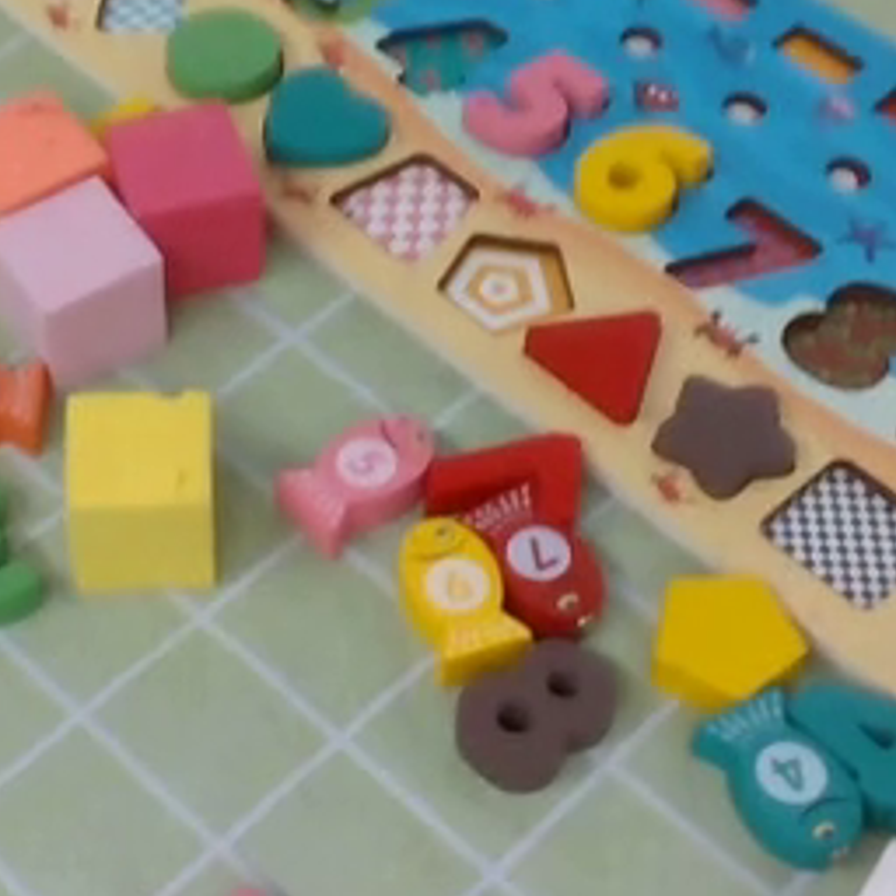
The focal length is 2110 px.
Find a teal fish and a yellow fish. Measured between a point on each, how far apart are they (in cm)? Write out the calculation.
Teal fish: at (796, 796), depth: about 46.3 cm
Yellow fish: at (453, 582), depth: about 49.5 cm
Difference in the image plane: about 8.3 cm
Depth difference = 49.5 - 46.3 = 3.2 cm
Straight-line distance = sqrt(difference in the image plane^2 + depth difference^2) = sqrt(8.3^2 + 3.2^2) = 8.9 cm
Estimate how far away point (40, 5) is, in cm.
65.5
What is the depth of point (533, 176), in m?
0.602
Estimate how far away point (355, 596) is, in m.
0.514
